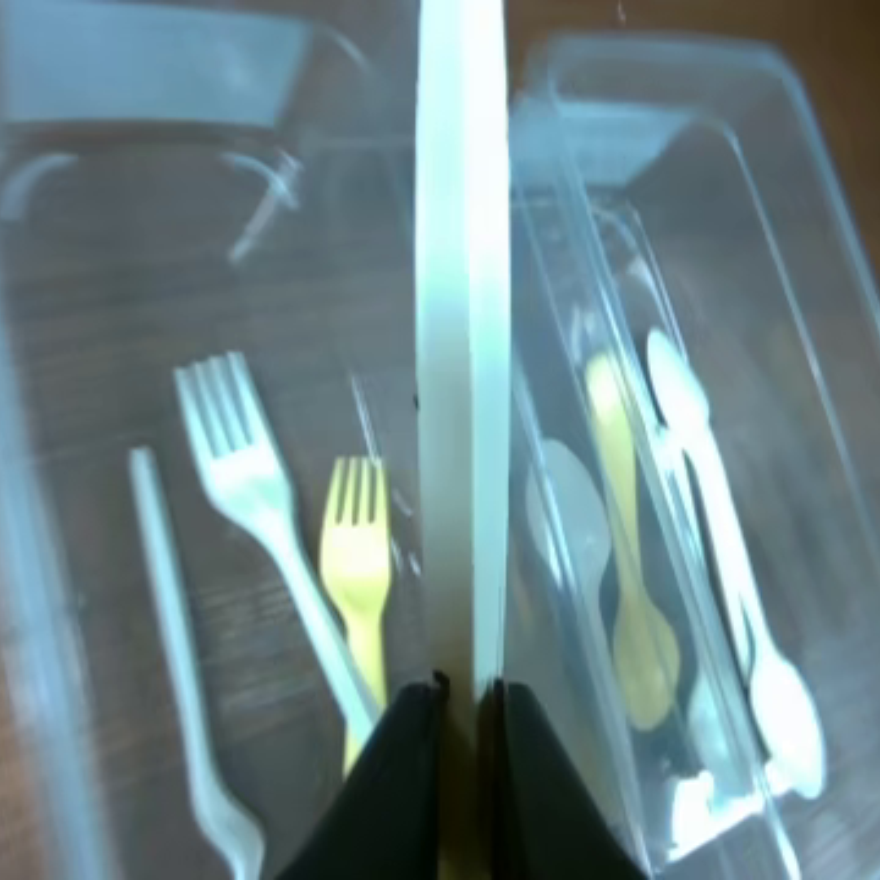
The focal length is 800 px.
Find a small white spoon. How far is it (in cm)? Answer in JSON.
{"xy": [781, 697], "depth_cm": 35.7}
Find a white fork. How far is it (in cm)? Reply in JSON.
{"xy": [243, 475], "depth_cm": 27.6}
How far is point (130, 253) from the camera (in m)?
0.28
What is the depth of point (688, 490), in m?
0.36
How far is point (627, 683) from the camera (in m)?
0.32
